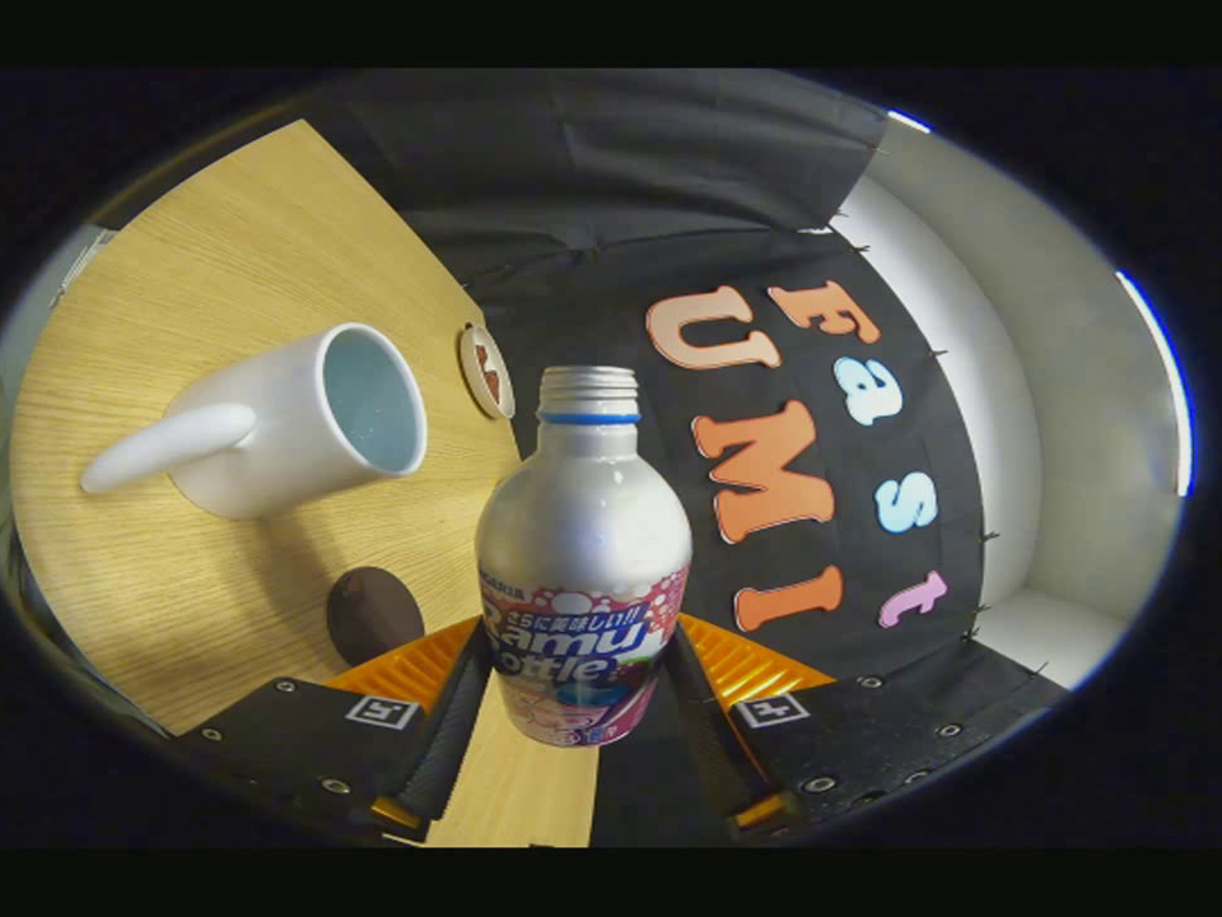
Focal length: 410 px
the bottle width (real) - 0.06 meters
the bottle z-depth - 0.10 meters
